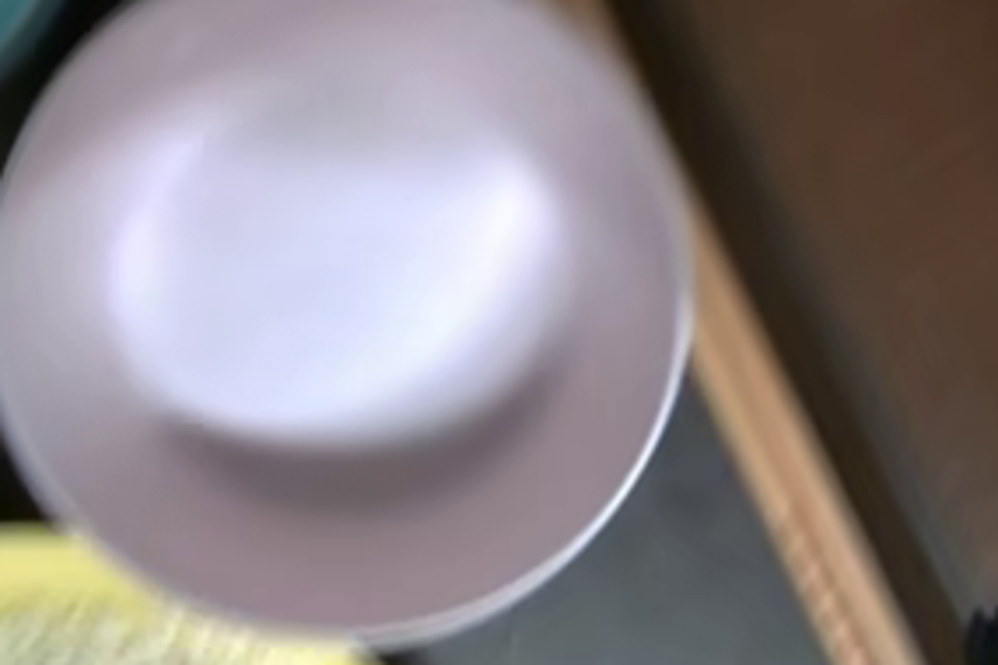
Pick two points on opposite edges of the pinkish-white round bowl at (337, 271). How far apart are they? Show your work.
True size ≈ 12.2 cm
Edges: (44, 95), (635, 477)
Size in pixels = √((635 − 44)² + (477 − 95)²) = 704 px
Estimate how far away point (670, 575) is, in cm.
24.2
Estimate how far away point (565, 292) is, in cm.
23.4
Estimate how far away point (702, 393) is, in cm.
24.3
